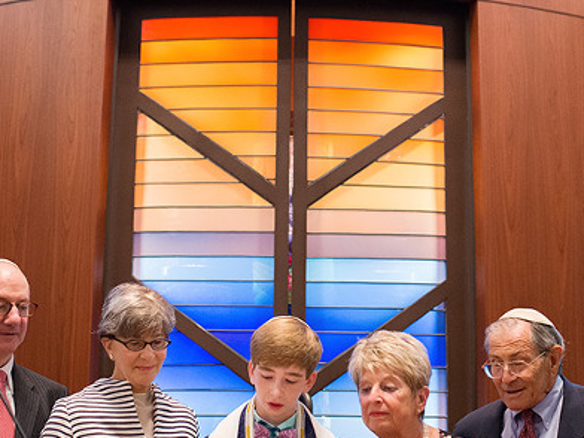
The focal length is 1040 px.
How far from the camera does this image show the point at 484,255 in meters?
4.22

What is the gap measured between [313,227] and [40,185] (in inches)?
44.2

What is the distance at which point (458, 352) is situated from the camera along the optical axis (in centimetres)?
431

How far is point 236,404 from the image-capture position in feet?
14.0

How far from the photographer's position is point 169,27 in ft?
14.5

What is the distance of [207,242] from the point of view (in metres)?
4.33

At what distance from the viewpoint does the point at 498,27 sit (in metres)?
4.36

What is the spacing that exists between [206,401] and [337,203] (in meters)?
0.97

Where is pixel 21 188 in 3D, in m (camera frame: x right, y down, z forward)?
(-1.10, -0.12, 4.23)

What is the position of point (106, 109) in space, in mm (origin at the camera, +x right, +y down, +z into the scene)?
(-770, -455, 4325)

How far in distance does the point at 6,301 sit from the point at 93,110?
1537mm

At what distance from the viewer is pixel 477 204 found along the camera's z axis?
4302 mm

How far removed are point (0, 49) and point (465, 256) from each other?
213cm

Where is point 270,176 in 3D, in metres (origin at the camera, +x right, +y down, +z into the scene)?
(-0.09, -0.18, 4.35)

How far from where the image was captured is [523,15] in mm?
4385

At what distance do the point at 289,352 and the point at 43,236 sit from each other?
6.45ft

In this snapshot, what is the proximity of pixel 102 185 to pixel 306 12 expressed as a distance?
3.65 feet

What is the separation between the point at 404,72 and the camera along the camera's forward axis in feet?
14.6
